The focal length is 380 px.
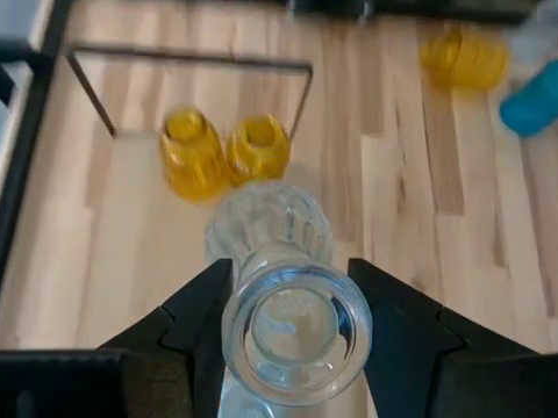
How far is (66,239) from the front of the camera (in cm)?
41.9

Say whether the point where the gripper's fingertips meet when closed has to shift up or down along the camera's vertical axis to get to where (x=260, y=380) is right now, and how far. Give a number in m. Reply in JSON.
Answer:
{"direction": "down", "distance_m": 0.018}

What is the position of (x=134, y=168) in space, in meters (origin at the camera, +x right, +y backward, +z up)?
(-0.160, -0.408, 0.044)

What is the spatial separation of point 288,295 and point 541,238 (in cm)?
52.1

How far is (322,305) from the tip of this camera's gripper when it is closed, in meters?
0.03

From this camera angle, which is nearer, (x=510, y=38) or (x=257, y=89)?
(x=257, y=89)

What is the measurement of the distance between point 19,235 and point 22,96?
0.18 meters

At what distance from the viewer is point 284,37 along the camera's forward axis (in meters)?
0.54

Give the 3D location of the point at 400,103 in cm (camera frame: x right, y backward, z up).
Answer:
(16.6, -52.6, 14.5)

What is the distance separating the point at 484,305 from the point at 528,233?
116mm

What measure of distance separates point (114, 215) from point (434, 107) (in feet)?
1.44

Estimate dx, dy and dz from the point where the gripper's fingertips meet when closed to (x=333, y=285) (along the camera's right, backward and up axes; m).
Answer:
(0.007, 0.026, 0.003)

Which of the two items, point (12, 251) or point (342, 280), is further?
point (12, 251)

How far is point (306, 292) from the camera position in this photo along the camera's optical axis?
0.280 feet

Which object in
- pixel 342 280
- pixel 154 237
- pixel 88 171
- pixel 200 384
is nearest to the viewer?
pixel 200 384

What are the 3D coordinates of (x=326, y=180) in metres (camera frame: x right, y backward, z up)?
(0.059, -0.480, 0.036)

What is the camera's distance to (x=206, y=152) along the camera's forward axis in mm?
327

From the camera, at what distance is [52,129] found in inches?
17.99

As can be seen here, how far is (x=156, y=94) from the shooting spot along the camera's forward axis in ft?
1.60

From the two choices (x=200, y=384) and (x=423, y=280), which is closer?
(x=200, y=384)

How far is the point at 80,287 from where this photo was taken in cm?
40.5

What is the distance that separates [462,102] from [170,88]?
40.3 centimetres

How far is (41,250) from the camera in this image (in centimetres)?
41.2

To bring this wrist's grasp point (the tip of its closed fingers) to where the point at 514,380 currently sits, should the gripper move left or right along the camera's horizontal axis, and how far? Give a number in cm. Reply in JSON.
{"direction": "right", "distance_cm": 2.3}

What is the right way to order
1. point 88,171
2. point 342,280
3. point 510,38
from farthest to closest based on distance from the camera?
point 510,38 > point 88,171 > point 342,280

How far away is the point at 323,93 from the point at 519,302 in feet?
1.17

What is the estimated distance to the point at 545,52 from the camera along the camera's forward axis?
22.39 inches
